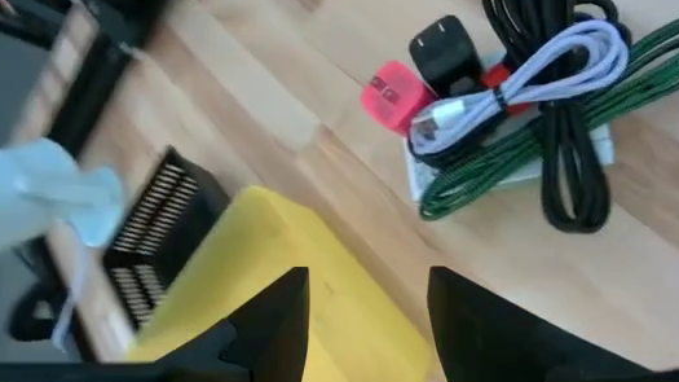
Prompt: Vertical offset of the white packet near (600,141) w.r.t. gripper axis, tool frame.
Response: Up: 0.015m.

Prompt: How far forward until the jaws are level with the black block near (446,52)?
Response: 0.153m.

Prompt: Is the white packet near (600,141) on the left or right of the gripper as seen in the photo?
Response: Right.

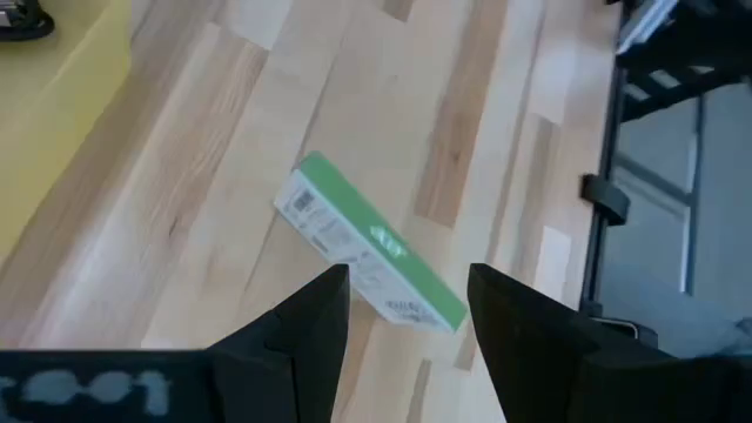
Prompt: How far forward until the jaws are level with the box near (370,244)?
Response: 0.078m.

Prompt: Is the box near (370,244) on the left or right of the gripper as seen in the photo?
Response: Left.

